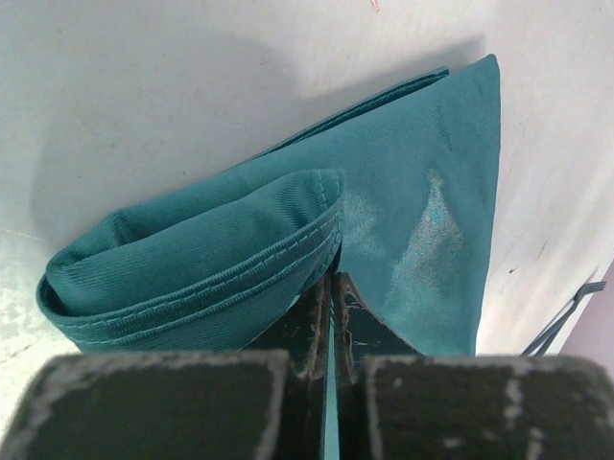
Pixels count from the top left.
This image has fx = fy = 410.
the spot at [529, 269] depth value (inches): 12.9
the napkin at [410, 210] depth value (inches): 6.5
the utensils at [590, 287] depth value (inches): 19.2
